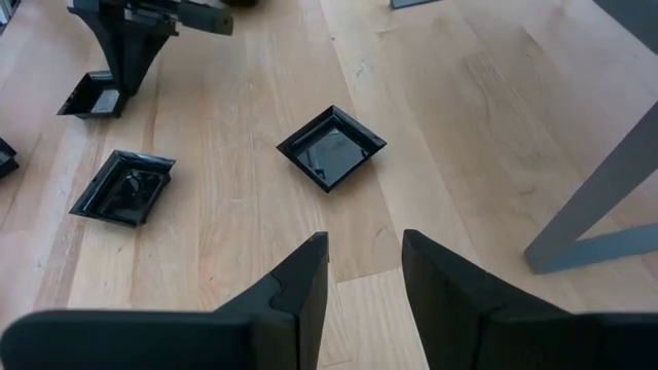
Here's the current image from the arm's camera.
The z-distance from the camera to the small square plate at <97, 101> is 337 millimetres.
The side offset from the fingertips to the small square plate at <97, 101> works out to 251 millimetres to the left.
